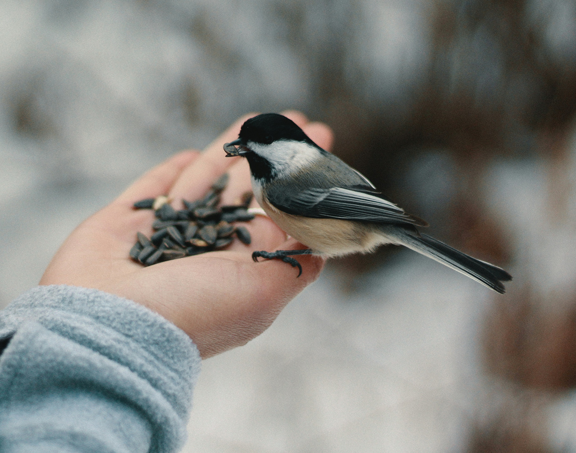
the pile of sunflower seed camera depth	220 millimeters.
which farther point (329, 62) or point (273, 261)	Point (329, 62).
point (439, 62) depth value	266 millimeters.
